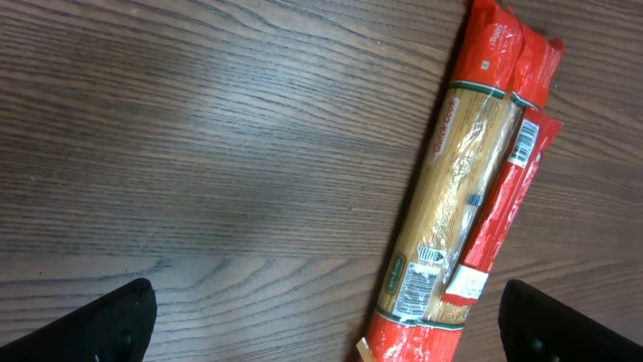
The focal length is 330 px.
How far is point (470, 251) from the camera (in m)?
0.244
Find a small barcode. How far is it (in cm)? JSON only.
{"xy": [525, 140], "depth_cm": 23.5}
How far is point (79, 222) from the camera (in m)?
0.181
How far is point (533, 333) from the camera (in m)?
0.079
